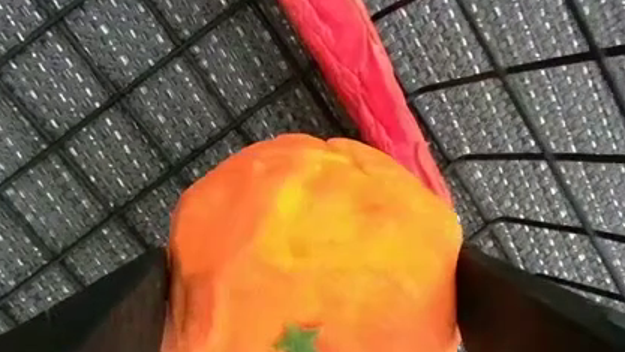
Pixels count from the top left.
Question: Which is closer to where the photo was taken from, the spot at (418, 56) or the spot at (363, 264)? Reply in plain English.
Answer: When the spot at (418, 56) and the spot at (363, 264) are compared by distance to the camera, the closer is the spot at (363, 264).

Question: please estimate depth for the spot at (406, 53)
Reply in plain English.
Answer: The spot at (406, 53) lies at roughly 0.164 metres from the camera.

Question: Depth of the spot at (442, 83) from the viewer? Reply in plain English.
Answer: The spot at (442, 83) sits 0.163 metres from the camera.

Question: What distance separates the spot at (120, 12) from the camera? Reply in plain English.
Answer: The picture puts the spot at (120, 12) at a depth of 0.147 metres.

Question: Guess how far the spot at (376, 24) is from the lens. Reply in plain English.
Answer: The depth at the spot at (376, 24) is 0.161 metres.

